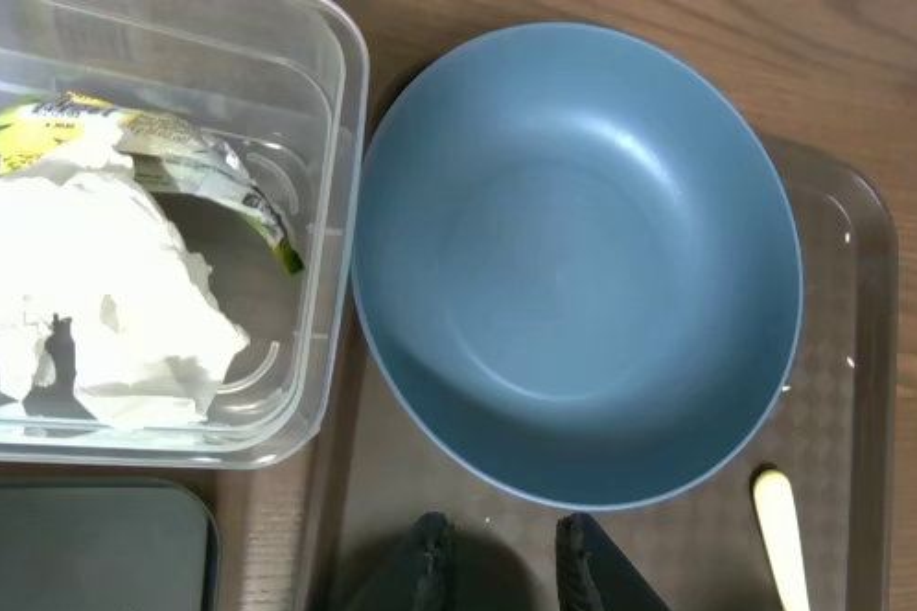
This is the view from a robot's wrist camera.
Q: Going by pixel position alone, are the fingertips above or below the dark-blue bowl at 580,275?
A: Below
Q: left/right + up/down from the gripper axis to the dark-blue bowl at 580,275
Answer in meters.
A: 0.039m to the right and 0.032m down
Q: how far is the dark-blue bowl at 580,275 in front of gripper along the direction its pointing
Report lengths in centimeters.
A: Approx. 20.5cm
